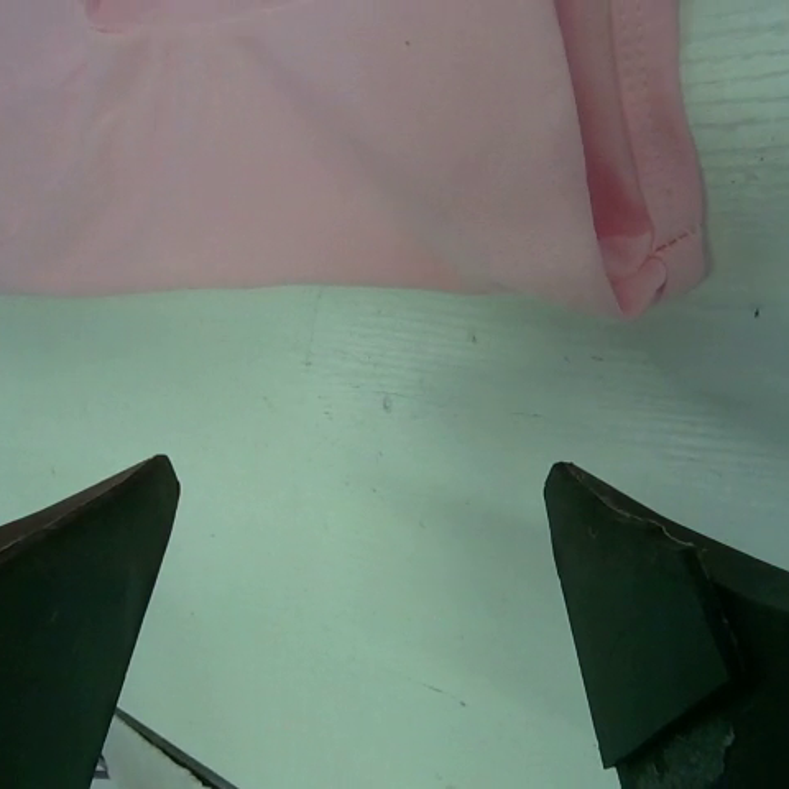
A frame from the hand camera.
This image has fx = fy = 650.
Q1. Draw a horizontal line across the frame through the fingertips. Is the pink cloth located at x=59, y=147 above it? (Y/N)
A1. Y

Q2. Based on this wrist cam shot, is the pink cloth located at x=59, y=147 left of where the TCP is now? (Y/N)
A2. Y

